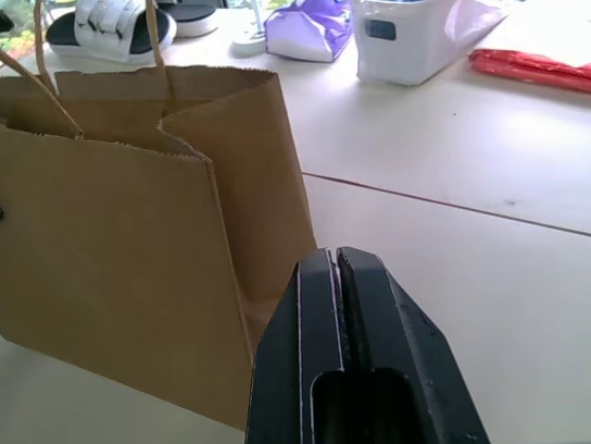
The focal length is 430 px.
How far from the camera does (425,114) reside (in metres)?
0.412

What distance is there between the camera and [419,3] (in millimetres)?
394

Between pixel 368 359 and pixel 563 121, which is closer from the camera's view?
pixel 368 359

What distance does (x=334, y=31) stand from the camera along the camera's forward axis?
53.0 cm

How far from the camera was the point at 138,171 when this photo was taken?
0.155m

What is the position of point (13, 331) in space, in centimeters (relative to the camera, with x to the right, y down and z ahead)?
(-17.9, 7.0, 27.0)

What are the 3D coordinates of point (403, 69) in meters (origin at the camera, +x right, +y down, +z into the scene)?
(0.110, -0.155, 0.435)

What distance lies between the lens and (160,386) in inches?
8.98

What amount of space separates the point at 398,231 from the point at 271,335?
0.805 feet

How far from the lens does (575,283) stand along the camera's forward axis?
0.252 meters

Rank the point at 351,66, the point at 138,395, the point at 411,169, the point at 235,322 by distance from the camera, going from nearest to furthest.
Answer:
1. the point at 235,322
2. the point at 138,395
3. the point at 411,169
4. the point at 351,66

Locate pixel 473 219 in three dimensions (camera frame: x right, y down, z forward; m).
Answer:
(0.126, -0.002, 0.301)

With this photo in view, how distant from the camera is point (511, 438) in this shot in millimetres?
196

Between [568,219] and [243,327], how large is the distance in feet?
0.808

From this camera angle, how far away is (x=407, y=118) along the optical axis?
1.349 feet

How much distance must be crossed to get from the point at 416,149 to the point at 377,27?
135 mm

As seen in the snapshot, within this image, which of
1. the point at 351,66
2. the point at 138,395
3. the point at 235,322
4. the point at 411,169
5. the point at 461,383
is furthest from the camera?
the point at 351,66

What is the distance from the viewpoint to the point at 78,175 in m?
0.171

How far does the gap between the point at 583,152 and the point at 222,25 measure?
538 mm

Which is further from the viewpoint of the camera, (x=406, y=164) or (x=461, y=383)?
(x=406, y=164)

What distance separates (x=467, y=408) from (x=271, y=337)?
3.1 centimetres

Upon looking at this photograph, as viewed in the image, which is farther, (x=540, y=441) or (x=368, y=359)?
(x=540, y=441)
